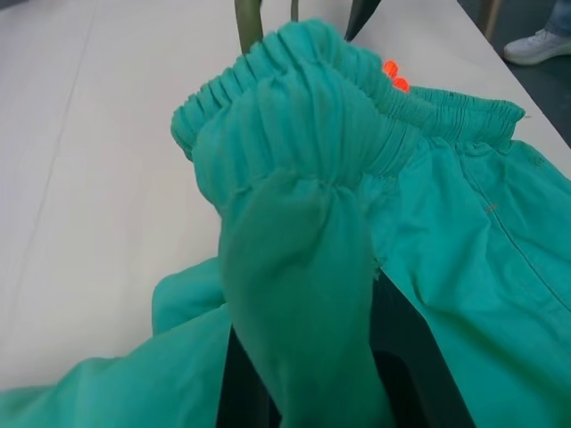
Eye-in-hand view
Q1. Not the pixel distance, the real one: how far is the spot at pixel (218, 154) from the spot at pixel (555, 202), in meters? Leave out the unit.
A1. 0.15

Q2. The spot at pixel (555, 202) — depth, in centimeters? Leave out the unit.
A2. 15

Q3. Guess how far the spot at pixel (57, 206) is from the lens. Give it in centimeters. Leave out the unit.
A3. 29

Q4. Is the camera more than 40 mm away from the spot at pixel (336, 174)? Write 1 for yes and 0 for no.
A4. 1

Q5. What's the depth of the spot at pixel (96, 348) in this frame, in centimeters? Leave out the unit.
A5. 22

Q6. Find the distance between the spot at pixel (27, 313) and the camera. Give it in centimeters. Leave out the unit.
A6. 24

